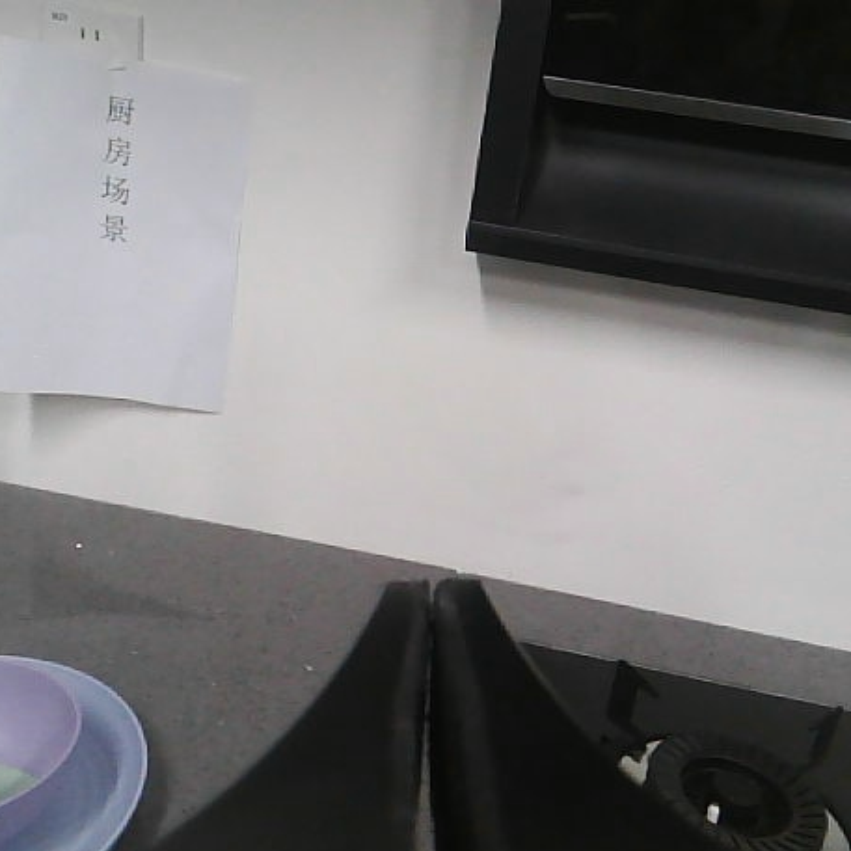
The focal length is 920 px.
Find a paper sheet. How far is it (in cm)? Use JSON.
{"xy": [114, 162], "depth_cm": 76.4}
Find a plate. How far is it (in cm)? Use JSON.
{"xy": [69, 838], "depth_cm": 48.3}
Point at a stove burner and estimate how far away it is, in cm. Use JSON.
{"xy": [719, 783], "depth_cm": 57.3}
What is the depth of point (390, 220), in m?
0.774
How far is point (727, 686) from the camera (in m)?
0.731
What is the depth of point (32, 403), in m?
0.866
